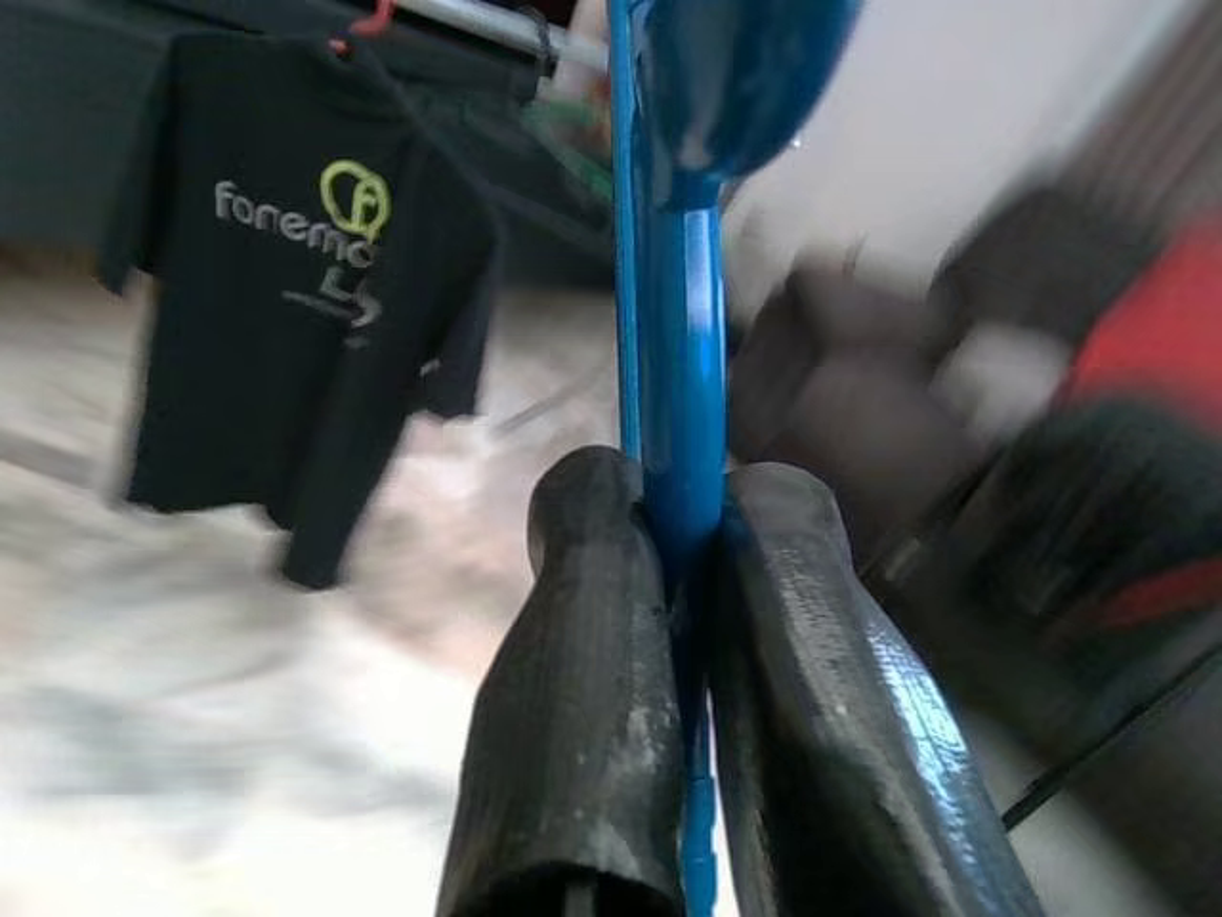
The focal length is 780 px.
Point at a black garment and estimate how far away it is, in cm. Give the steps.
Position in the image: (316, 243)
Opposite edges: (102, 280), (483, 337)
Apparent span = √((483 − 102)² + (337 − 280)²) = 385 px
Real span ≈ 39.5 cm
Distance from the camera = focal length × real span ÷ apparent span = 780 × 39.5 ÷ 385 = 80.0 cm
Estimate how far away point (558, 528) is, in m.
0.083
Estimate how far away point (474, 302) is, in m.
0.815
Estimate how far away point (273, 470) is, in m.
0.936
